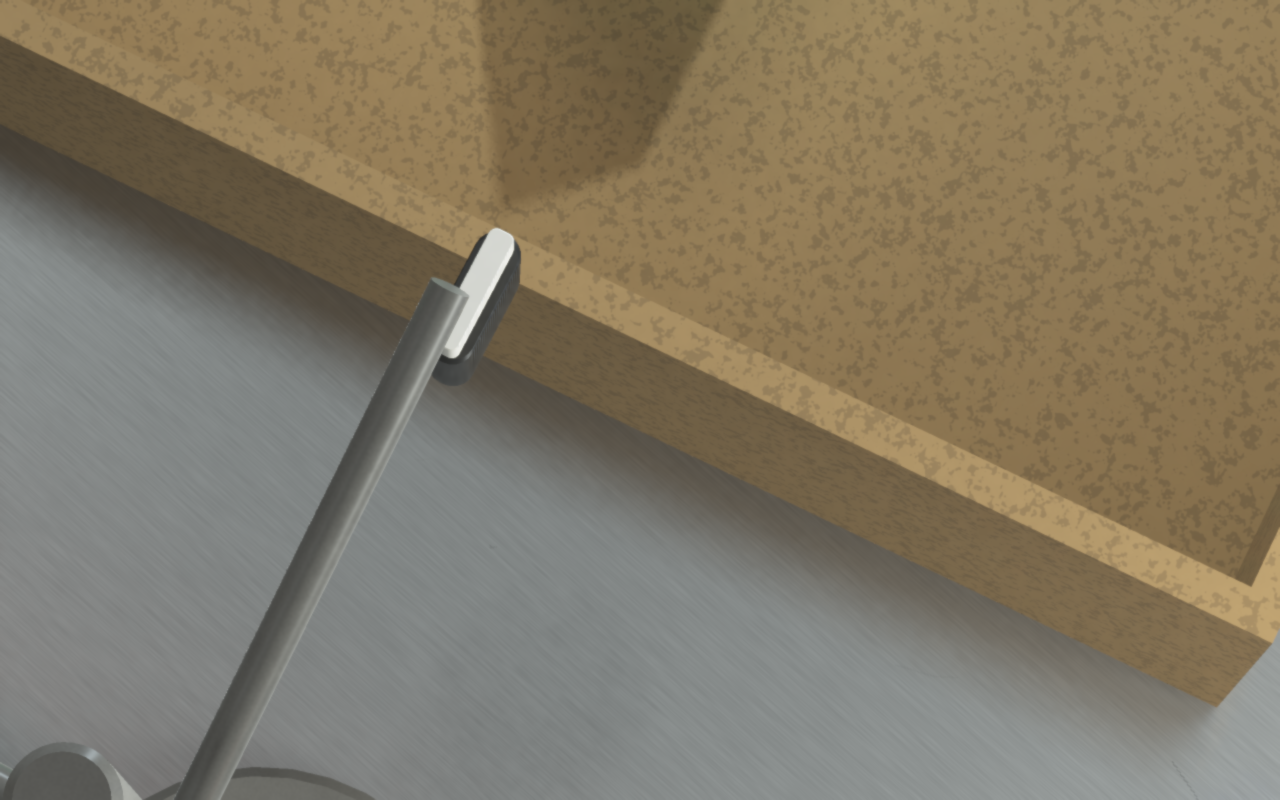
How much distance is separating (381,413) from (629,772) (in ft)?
1.13

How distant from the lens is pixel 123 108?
1.26 metres

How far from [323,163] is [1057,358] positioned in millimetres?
235

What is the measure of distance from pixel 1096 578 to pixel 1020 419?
0.11 meters

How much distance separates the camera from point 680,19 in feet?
4.49

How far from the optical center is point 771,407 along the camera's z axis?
4.033 feet

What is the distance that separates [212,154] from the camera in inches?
49.65

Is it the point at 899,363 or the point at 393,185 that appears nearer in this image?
the point at 393,185

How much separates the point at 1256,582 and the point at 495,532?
0.772 feet

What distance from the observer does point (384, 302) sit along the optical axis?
4.412ft

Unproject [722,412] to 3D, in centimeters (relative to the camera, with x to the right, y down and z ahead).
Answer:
(2.2, 0.3, 126.6)

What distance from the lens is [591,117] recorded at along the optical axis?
1.36m

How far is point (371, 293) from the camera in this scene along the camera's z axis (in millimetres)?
1341

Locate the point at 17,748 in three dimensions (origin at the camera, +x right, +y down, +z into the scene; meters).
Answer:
(-0.175, 0.098, 1.328)

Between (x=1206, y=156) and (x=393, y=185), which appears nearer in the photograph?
(x=393, y=185)

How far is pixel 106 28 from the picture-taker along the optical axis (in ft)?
4.48
